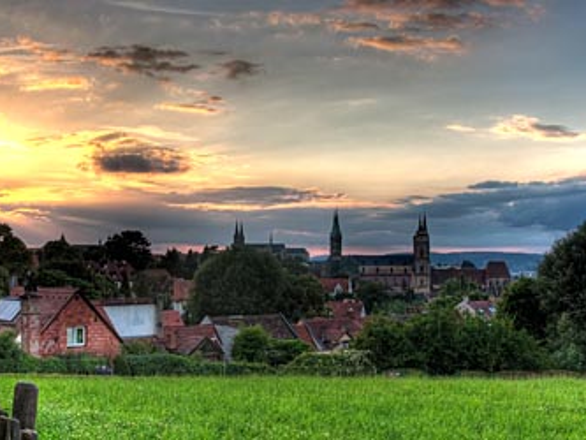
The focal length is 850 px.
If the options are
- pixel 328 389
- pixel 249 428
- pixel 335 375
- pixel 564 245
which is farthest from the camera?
pixel 564 245

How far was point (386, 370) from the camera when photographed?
40.0 metres

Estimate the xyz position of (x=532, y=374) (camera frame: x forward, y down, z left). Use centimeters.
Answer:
(3608, 640, -991)

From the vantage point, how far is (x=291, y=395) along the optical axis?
21073mm

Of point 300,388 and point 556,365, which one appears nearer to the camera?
point 300,388

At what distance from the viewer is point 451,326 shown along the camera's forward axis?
134 ft

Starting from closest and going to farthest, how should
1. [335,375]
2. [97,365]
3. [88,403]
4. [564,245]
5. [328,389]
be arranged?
[88,403] → [328,389] → [335,375] → [97,365] → [564,245]

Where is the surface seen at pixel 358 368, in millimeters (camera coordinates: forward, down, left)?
(35967, 6262, -2717)

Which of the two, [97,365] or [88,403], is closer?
[88,403]

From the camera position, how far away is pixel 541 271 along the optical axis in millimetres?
52476

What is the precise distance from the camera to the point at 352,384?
2532 centimetres

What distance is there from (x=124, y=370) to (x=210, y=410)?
23.2 meters

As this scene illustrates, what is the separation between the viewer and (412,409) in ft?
60.1

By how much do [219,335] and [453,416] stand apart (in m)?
50.5

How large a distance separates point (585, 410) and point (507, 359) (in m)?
23.5

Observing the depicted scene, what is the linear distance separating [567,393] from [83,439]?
550 inches

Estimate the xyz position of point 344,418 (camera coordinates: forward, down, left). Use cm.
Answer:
(1628, 378, -96)

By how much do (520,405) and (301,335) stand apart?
189 feet

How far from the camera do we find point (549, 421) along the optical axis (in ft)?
53.4

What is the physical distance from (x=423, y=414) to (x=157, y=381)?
12.5 metres

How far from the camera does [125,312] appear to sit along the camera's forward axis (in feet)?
204

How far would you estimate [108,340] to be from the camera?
163ft

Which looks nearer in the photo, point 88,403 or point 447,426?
point 447,426
